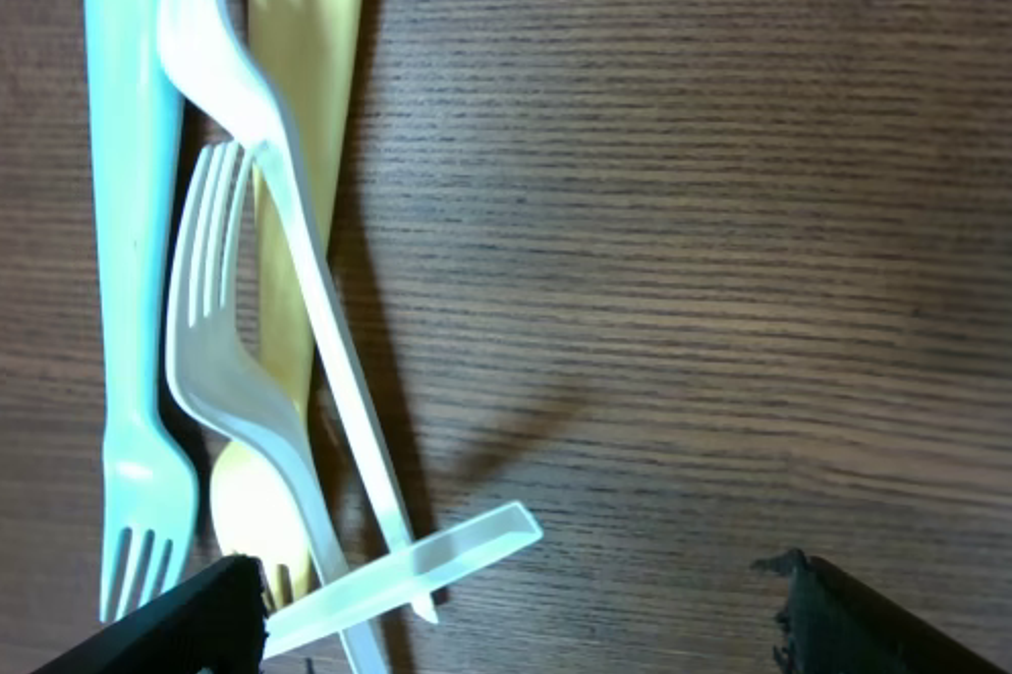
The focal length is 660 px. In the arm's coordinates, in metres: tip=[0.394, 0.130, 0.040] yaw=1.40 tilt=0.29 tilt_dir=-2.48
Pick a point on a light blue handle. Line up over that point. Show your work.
Light blue handle: at (135, 104)
Going straight down, the gripper lands at: (573, 452)
Gap right in the image ≈ -0.088 m
Gap up in the image ≈ 0.071 m
Image right, in the arm's axes = (cos(yaw), sin(yaw)) = (cos(1.40), sin(1.40)) = (0.170, 0.985)
Image up, in the arm's axes = (-sin(yaw), cos(yaw)) = (-0.985, 0.170)
Move = gap right * image right + gap up * image up = -0.088 * (0.170, 0.985) + 0.071 * (-0.985, 0.170) = (-0.085, -0.075) m
Goal = tip + move = (0.394, 0.130) + (-0.085, -0.075) = (0.309, 0.055) m
Length of the move = sqrt((-0.085)^2 + (-0.075)^2) = 0.113 m
Lined up before moving (within 0.02 m)? 0.113 >= 0.02, so no
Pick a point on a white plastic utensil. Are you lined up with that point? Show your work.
White plastic utensil: at (426, 567)
Going straight down, the gripper lands at: (573, 452)
Gap right in the image ≈ -0.024 m
Gap up in the image ≈ -0.014 m
Image right, in the arm's axes = (cos(yaw), sin(yaw)) = (cos(1.40), sin(1.40)) = (0.170, 0.985)
Image up, in the arm's axes = (-sin(yaw), cos(yaw)) = (-0.985, 0.170)
Move = gap right * image right + gap up * image up = -0.024 * (0.170, 0.985) + (-0.014) * (-0.985, 0.170) = (0.010, -0.026) m
Goal = tip + move = (0.394, 0.130) + (0.010, -0.026) = (0.404, 0.104) m
Length of the move = sqrt(0.010^2 + (-0.026)^2) = 0.028 m
Lined up (within 0.02 m)? 0.028 >= 0.02, so no
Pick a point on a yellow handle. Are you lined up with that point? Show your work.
Yellow handle: at (304, 17)
Going straight down, the gripper lands at: (573, 452)
Gap right in the image ≈ -0.050 m
Gap up in the image ≈ 0.086 m
Image right, in the arm's axes = (cos(yaw), sin(yaw)) = (cos(1.40), sin(1.40)) = (0.170, 0.985)
Image up, in the arm's axes = (-sin(yaw), cos(yaw)) = (-0.985, 0.170)
Move = gap right * image right + gap up * image up = -0.050 * (0.170, 0.985) + 0.086 * (-0.985, 0.170) = (-0.093, -0.035) m
Goal = tip + move = (0.394, 0.130) + (-0.093, -0.035) = (0.301, 0.095) m
Length of the move = sqrt((-0.093)^2 + (-0.035)^2) = 0.099 m
Lined up (within 0.02 m)? 0.099 >= 0.02, so no
